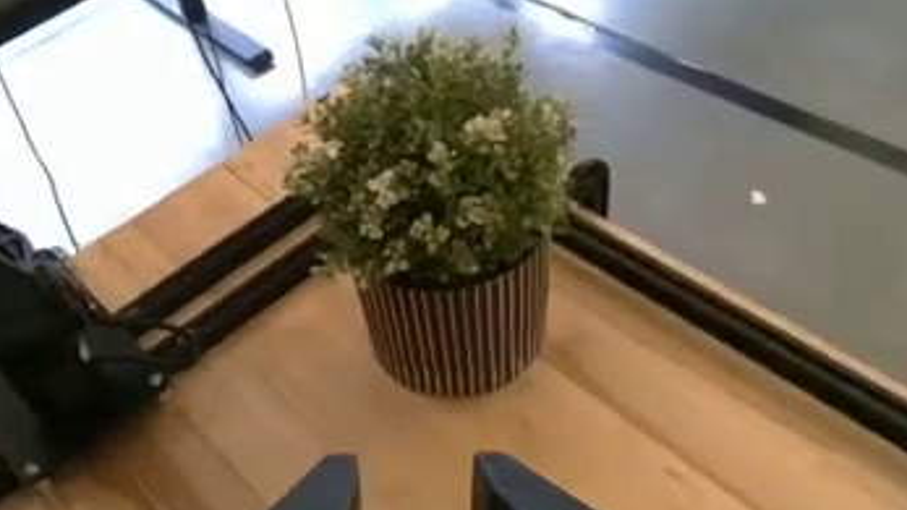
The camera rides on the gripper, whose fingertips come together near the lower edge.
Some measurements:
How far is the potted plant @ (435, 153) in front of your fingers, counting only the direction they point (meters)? 0.361 meters.
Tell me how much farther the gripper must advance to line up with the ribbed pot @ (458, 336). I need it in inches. 16.3 inches.
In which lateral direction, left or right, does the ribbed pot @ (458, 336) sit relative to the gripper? Right.
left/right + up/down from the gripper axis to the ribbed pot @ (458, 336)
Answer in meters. Right by 0.063 meters, down by 0.130 meters.
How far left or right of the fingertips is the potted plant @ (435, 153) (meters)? Right by 0.038 meters.
